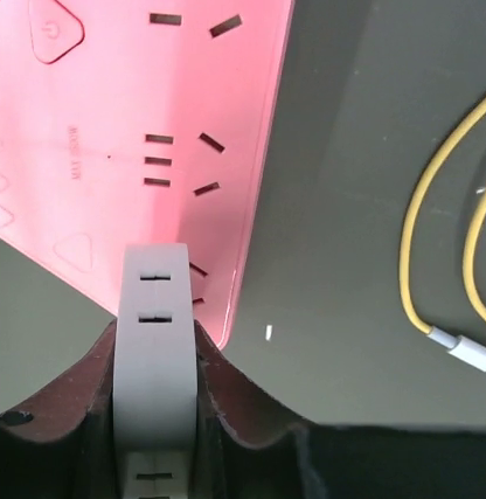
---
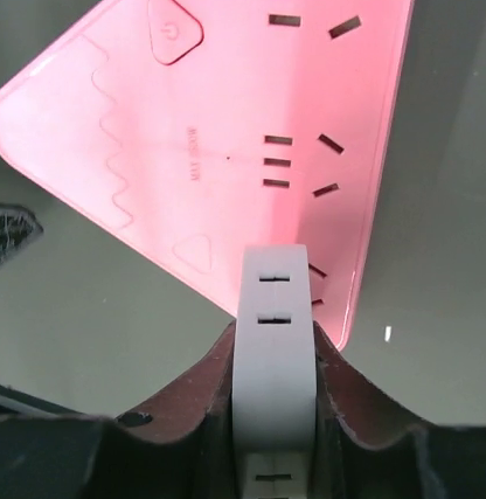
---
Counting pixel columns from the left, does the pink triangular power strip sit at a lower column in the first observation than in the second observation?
yes
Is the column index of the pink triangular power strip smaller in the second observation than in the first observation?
no
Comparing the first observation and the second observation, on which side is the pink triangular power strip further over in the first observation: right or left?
left
